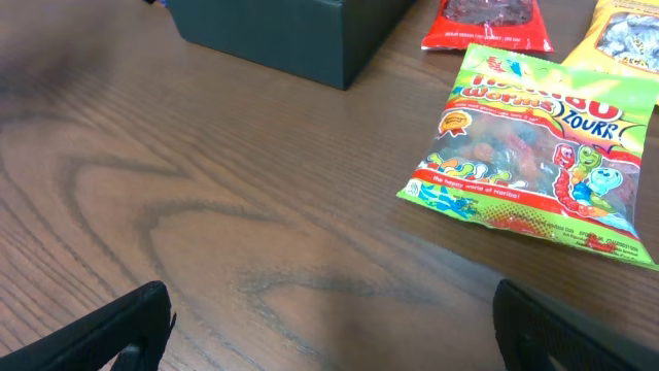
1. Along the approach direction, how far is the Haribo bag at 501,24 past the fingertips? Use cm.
26 cm ahead.
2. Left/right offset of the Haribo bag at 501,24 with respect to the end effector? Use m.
Estimate: 0.16 m right.
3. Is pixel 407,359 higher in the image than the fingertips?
No.
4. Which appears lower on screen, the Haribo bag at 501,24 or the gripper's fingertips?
The gripper's fingertips are lower in the photo.
